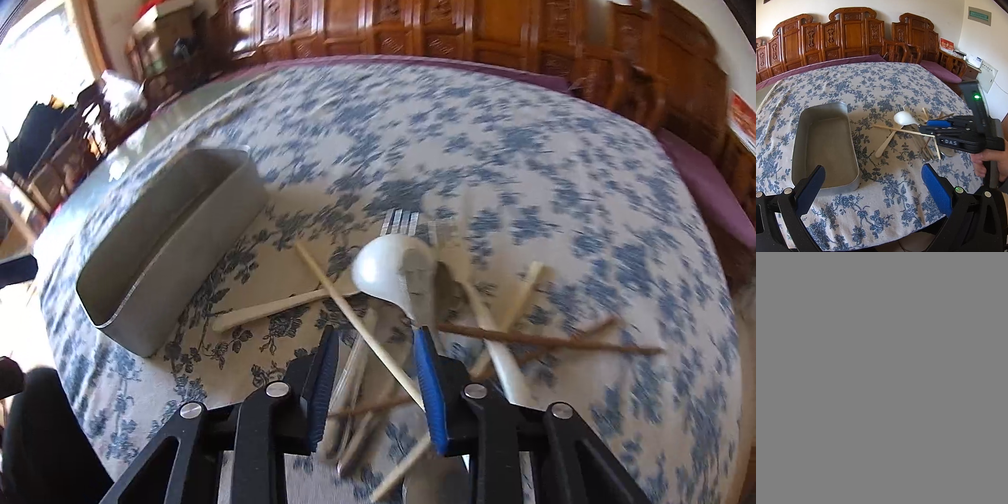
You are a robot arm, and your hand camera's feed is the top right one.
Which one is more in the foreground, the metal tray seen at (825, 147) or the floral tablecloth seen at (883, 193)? floral tablecloth
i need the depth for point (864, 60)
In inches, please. 41.6
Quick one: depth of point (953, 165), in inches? 10.0
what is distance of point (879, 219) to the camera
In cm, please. 16.5
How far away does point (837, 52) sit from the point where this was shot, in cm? 106.8
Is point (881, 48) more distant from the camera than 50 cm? Yes
